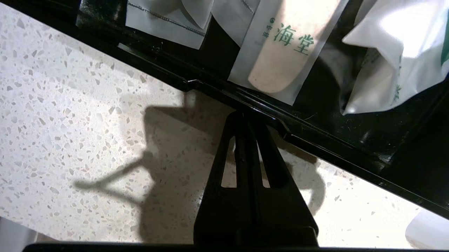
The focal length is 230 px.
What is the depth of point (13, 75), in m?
0.15
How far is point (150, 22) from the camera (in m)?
0.14
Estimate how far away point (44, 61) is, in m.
0.15
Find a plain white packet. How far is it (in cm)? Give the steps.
Location: (161, 18)
Endpoints: (125, 24), (208, 24)
Apparent span = 208 - 125 = 83 px
Physical span ≈ 5.1 cm
Distance = focal length · physical span / apparent span = 230 · 5.1 / 83 = 14.1 cm
